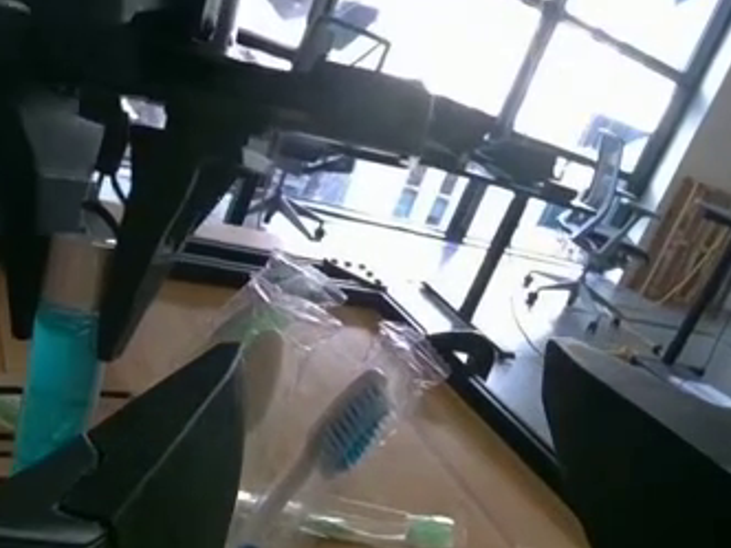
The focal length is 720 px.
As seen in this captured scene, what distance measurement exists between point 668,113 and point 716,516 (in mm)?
5287

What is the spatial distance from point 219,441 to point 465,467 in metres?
0.520

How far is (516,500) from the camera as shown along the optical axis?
563mm

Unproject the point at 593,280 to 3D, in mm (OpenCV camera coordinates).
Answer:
(1385, 35, 4400)

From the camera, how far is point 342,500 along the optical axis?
0.475 m

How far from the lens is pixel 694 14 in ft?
15.172

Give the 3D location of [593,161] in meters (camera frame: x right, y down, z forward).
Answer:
(1.445, -0.719, 4.555)

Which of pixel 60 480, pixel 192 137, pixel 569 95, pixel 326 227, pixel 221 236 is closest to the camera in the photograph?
pixel 60 480

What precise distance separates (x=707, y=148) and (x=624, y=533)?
5221 mm

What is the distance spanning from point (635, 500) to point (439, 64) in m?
4.223

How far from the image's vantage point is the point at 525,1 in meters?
4.142

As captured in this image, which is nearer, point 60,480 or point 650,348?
point 60,480

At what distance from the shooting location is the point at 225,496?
0.301 feet

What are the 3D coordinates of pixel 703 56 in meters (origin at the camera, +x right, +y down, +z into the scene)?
(2.256, -1.462, 4.764)

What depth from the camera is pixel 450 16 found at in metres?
4.006

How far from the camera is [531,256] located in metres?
4.246

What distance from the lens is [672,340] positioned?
155.79 inches

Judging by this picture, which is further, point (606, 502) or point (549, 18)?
point (549, 18)

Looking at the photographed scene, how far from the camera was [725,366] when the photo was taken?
3.877m

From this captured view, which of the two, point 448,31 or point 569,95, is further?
point 569,95

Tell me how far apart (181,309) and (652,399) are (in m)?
0.579

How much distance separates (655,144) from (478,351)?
15.137 ft

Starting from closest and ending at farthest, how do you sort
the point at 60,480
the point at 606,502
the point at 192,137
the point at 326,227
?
the point at 60,480 → the point at 606,502 → the point at 192,137 → the point at 326,227
